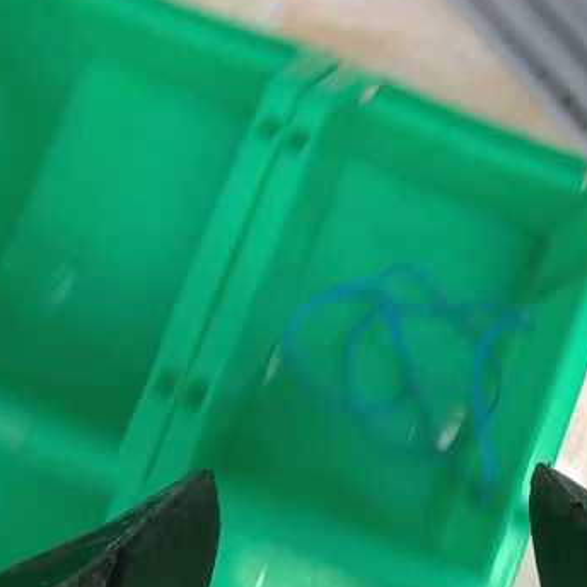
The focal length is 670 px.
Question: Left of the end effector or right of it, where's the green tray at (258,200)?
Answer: left

